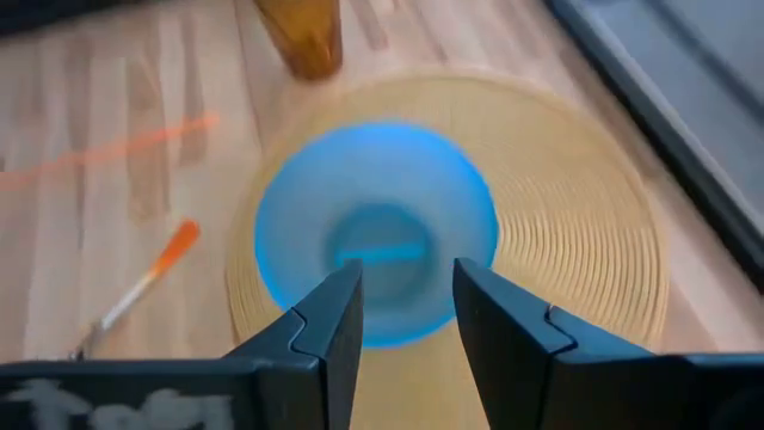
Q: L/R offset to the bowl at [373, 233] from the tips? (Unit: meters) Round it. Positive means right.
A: -0.02
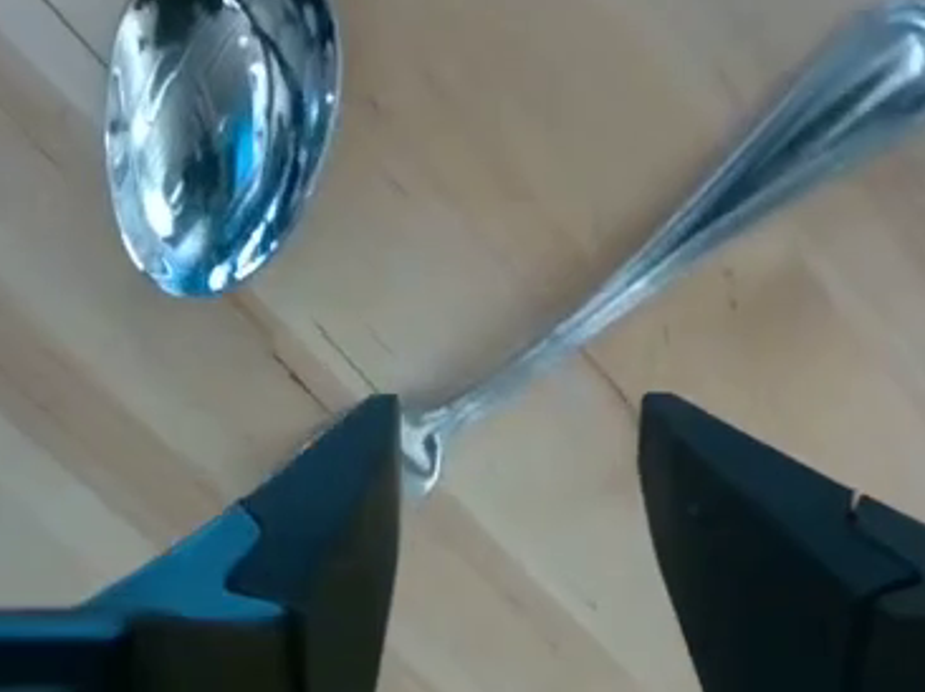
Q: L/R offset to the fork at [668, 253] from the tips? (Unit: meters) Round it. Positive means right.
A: +0.03
